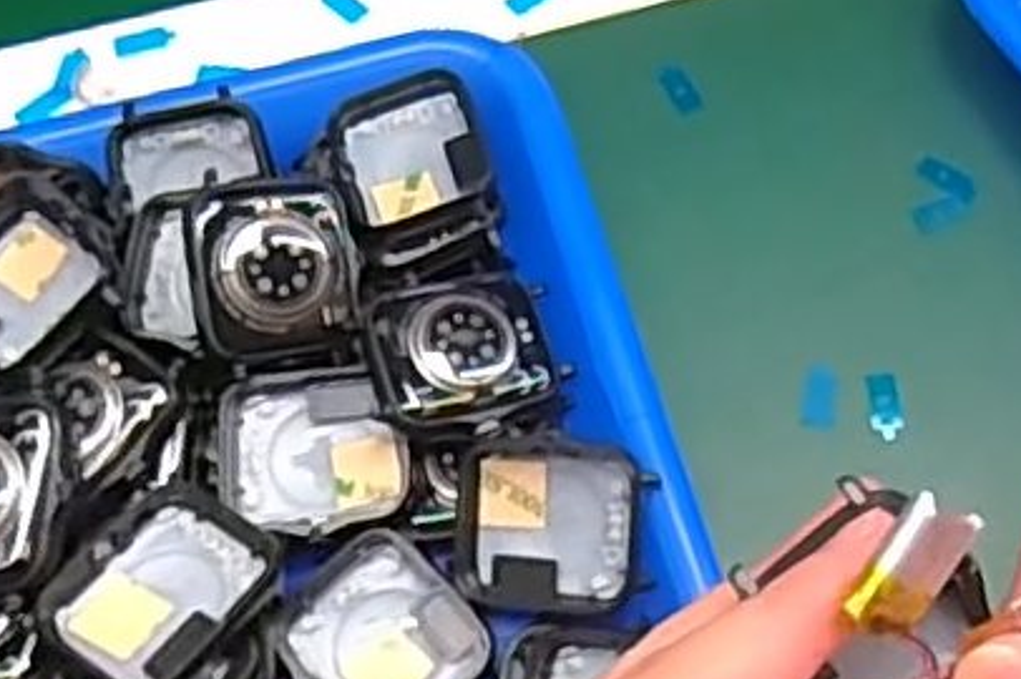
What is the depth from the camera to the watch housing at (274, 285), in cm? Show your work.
Edge pixels: (274, 183), (274, 362)
Physical size parallel to the image plane ≈ 4.2 cm
Size in pixels = 362 - 183 = 179 px
Focal length ≈ 1430 px
Distance = focal length × physical size / size in pixels = 1430 × 4.2 / 179 = 33.6 cm
